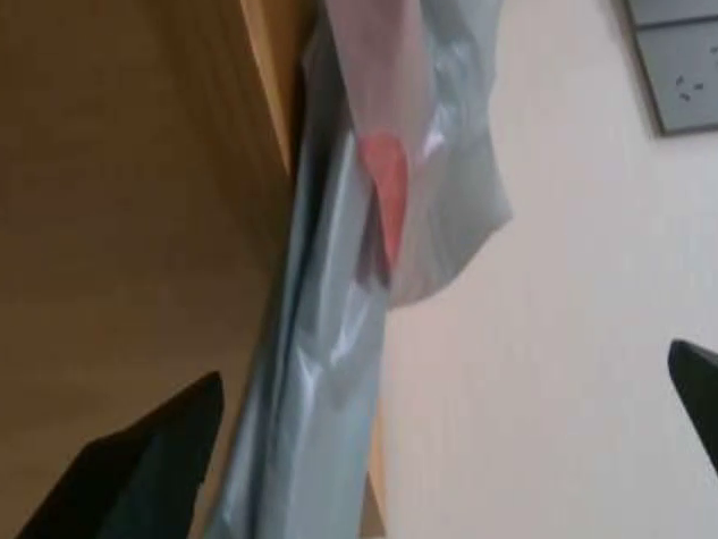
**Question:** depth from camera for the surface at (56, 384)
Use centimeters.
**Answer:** 16.9 centimeters.

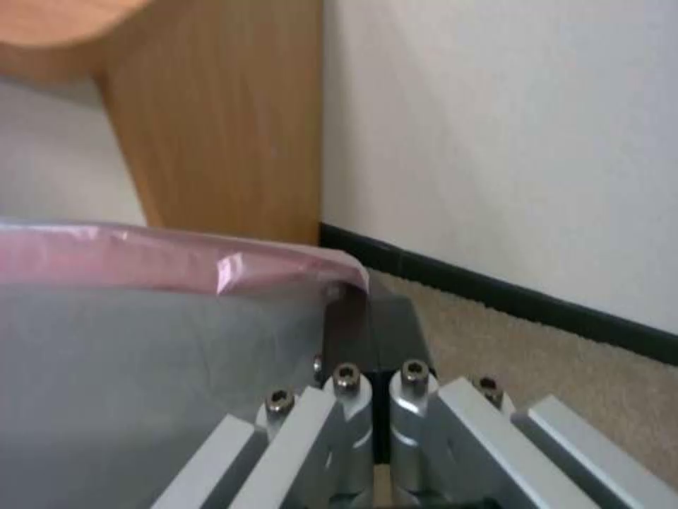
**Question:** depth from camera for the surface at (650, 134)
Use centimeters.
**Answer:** 42.7 centimeters.

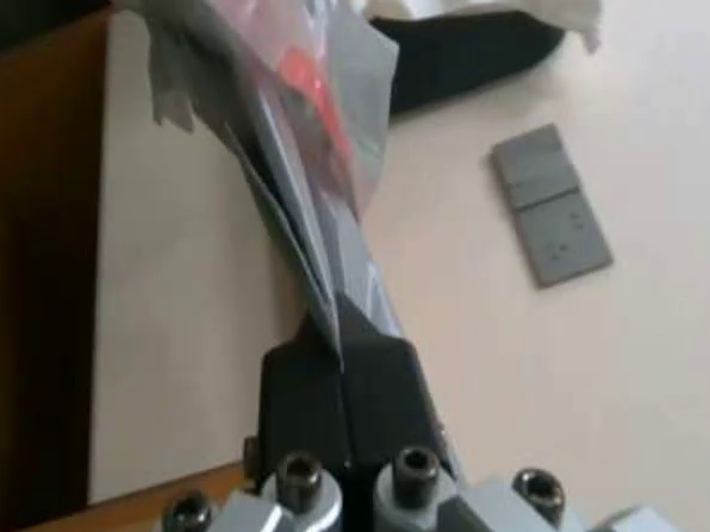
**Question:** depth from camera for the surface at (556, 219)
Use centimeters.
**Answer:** 76.4 centimeters.

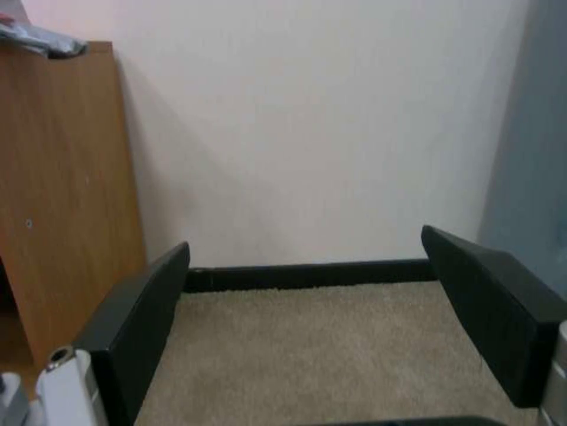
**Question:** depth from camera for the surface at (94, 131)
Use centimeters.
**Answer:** 48.5 centimeters.

